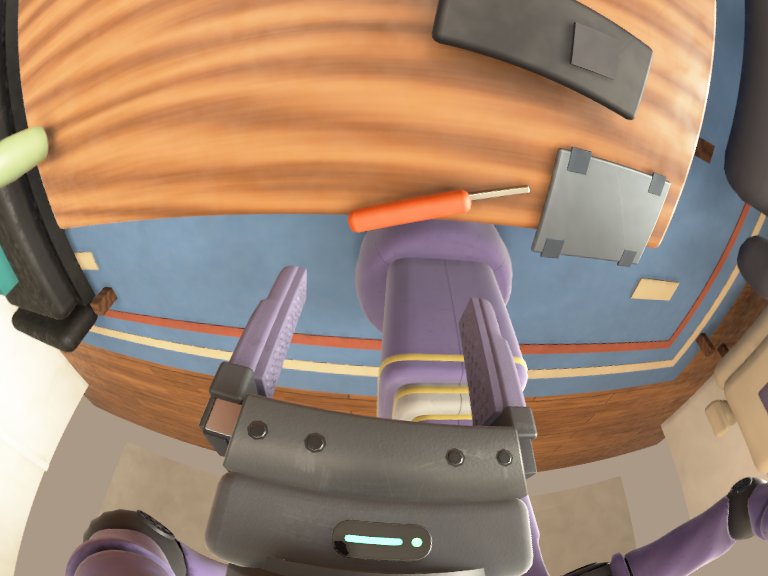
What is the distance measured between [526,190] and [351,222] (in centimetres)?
20.3

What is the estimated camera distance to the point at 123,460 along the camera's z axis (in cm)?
310.6

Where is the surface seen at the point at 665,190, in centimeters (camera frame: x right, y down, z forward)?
(38.4, -13.3, 28.0)

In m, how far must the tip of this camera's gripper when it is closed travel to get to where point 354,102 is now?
0.241

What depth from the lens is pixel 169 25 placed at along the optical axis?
197mm

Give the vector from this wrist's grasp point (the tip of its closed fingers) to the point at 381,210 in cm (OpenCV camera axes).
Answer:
(-0.4, -8.8, 19.7)

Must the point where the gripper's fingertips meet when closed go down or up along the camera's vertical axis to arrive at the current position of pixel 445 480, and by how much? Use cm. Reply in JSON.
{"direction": "down", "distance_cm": 3.8}

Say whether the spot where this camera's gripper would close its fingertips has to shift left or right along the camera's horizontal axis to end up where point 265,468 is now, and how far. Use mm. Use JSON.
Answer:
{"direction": "left", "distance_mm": 25}

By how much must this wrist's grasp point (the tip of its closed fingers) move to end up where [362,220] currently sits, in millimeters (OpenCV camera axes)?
(-25, -78, 202)

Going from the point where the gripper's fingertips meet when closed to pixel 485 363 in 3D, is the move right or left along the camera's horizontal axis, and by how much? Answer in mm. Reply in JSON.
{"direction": "right", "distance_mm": 34}

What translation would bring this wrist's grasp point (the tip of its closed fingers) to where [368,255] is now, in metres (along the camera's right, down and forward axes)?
(-0.039, -0.082, 0.607)

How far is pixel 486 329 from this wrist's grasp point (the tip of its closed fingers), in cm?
4.4

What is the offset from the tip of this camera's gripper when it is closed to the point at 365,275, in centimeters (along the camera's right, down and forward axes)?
(-4.6, -3.4, 61.7)

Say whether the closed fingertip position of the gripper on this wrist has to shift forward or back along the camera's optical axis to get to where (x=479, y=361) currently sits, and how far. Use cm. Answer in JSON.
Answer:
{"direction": "back", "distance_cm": 2.6}

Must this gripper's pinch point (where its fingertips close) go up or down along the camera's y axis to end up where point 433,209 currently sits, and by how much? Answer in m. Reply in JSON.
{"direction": "up", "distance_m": 0.088}

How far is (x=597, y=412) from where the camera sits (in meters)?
1.627

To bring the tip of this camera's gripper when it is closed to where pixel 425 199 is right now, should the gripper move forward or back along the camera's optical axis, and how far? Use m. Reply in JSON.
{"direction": "forward", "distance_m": 0.189}

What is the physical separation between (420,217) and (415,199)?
21 millimetres

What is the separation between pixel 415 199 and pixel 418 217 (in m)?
0.020

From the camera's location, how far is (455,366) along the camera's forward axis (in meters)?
0.459
